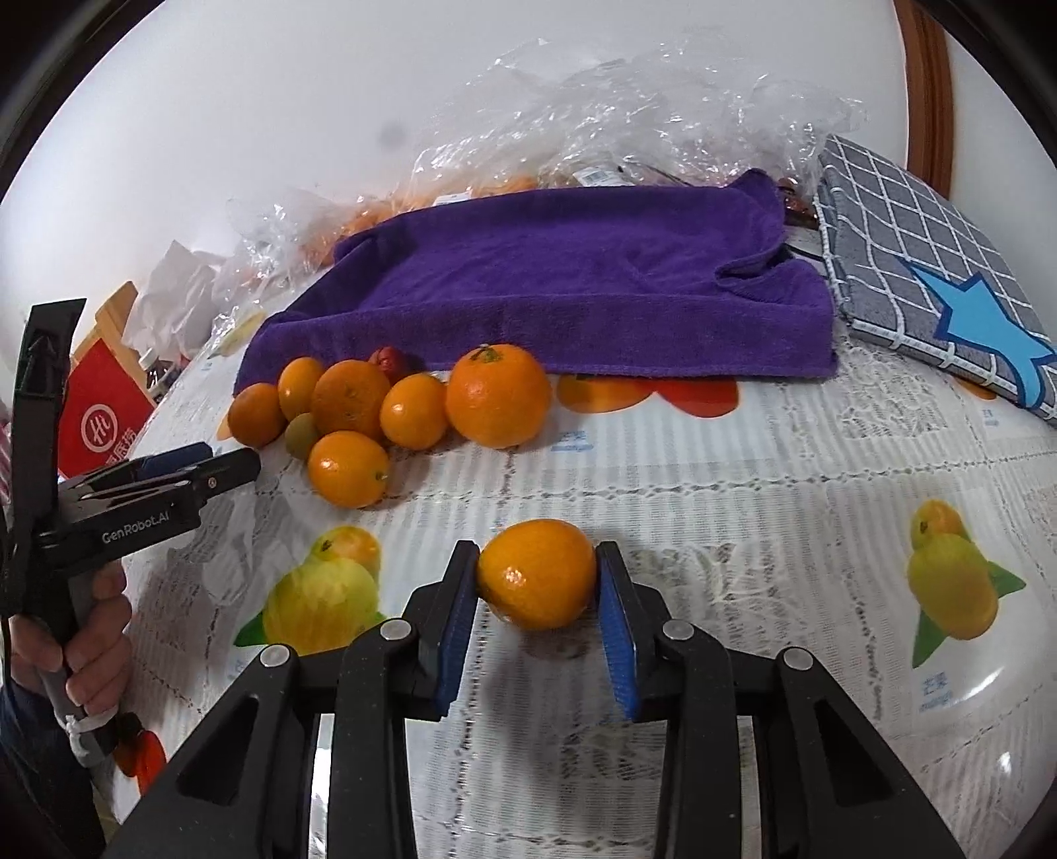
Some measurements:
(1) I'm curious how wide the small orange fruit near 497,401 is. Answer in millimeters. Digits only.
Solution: 40
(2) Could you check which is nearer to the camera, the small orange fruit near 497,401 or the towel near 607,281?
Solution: small orange fruit
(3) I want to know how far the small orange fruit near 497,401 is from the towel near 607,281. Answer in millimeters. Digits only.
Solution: 133
